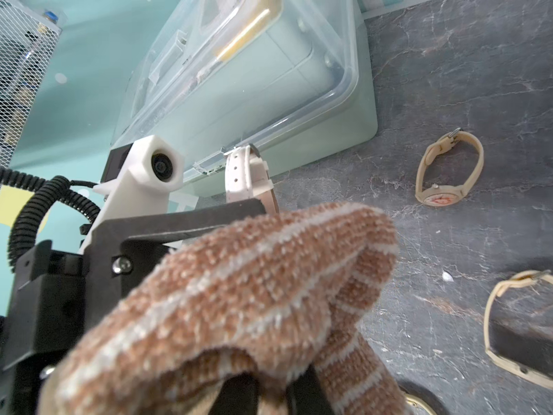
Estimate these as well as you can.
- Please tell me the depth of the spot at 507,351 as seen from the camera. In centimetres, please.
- About 20 centimetres from the camera.
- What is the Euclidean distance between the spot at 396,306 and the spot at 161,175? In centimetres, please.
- I'd say 26 centimetres.
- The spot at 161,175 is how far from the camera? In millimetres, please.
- Somewhere near 160 millimetres.
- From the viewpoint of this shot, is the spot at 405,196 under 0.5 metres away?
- yes
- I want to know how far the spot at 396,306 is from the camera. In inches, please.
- The camera is 10 inches from the spot at 396,306.
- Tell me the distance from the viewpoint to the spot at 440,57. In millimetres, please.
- 283 millimetres.
